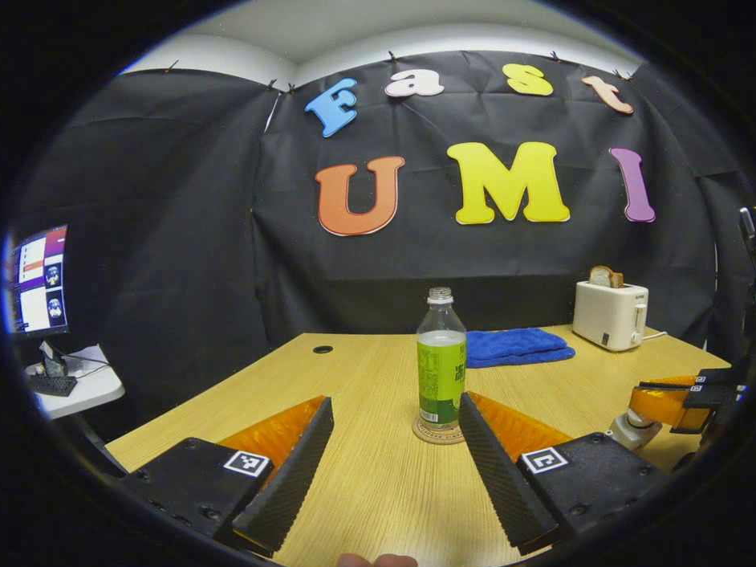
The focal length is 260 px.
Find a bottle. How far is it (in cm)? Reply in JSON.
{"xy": [441, 330], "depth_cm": 26.3}
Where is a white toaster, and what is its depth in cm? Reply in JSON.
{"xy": [608, 322], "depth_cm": 41.9}
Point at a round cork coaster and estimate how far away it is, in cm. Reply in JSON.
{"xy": [448, 436], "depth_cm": 26.4}
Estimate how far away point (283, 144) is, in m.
0.762
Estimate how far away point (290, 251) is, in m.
0.783
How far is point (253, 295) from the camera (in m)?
0.805
